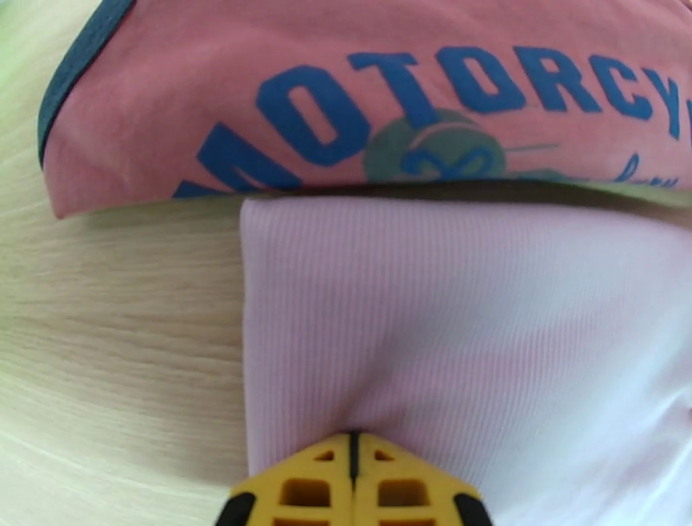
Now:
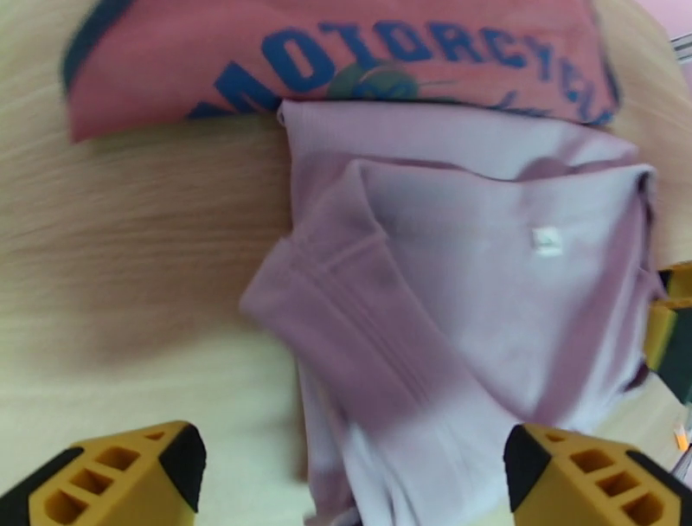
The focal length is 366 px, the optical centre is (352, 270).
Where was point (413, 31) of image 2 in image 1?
[495, 62]
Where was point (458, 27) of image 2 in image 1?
[559, 54]
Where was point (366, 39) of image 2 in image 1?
[422, 78]
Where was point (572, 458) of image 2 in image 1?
on the gripper
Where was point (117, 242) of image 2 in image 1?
[109, 338]
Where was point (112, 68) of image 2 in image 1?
[78, 135]
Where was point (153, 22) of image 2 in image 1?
[123, 71]
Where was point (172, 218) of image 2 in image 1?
[165, 322]
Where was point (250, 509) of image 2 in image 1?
out of view
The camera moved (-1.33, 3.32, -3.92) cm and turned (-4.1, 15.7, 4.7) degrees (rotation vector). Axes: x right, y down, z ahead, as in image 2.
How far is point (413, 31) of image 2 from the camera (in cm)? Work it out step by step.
Same point in image 1: (495, 62)
Lens distortion: too large to triangulate
Depth by eye ~ 11.9 cm
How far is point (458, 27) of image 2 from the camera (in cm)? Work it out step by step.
Same point in image 1: (559, 54)
Lens distortion: too large to triangulate
Depth by eye ~ 12.5 cm
